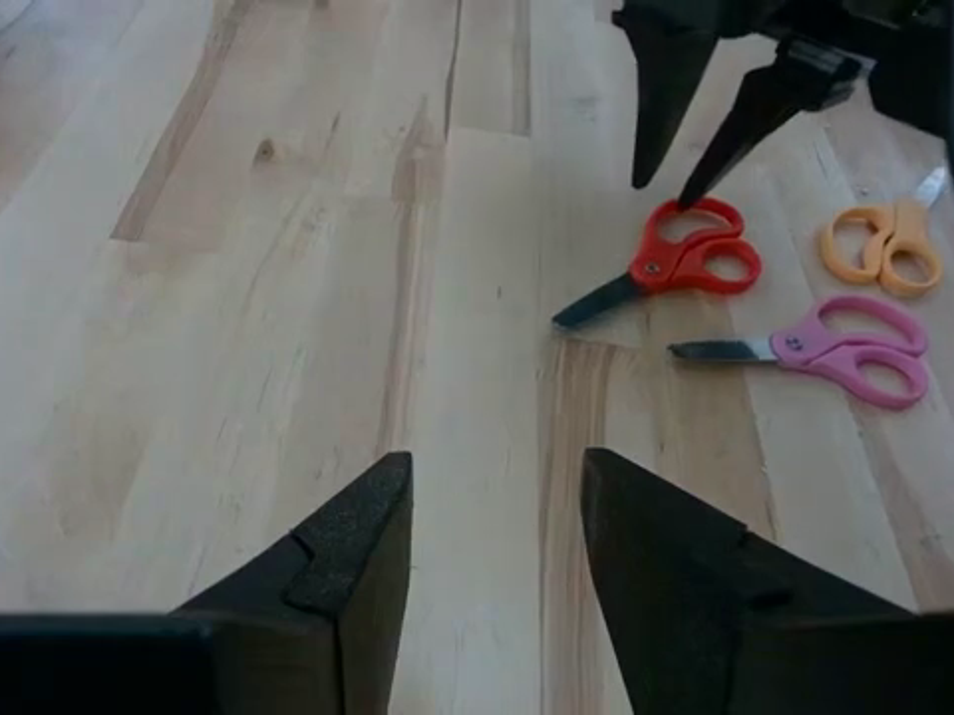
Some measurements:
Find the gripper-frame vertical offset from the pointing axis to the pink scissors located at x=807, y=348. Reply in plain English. For the arm to point straight at the pink scissors located at x=807, y=348, its up/down shift in the gripper frame is 1.1 in down.
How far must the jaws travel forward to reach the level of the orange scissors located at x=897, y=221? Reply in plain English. The orange scissors located at x=897, y=221 lie ahead of the gripper tips, along the gripper axis, by 9.1 in.
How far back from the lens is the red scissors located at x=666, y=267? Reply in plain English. The scene depth at the red scissors located at x=666, y=267 is 11.0 in.
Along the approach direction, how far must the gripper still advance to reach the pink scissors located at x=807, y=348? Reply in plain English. For the fingertips to be even with the pink scissors located at x=807, y=348, the arm must advance 6.1 in.
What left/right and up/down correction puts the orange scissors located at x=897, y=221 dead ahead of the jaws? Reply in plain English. The planar move that aligns the end effector with the orange scissors located at x=897, y=221 is 8.6 in right and 0.5 in up.
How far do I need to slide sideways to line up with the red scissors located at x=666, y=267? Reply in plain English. Measured left/right from the fingertips, the red scissors located at x=666, y=267 sit 3.4 in right.
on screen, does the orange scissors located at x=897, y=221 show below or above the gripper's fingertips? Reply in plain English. In the 2D image, the orange scissors located at x=897, y=221 is above the gripper's fingertips.
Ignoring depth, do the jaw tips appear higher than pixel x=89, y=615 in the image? Yes.
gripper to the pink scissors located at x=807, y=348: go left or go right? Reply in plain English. The pink scissors located at x=807, y=348 are positioned to the gripper's right.
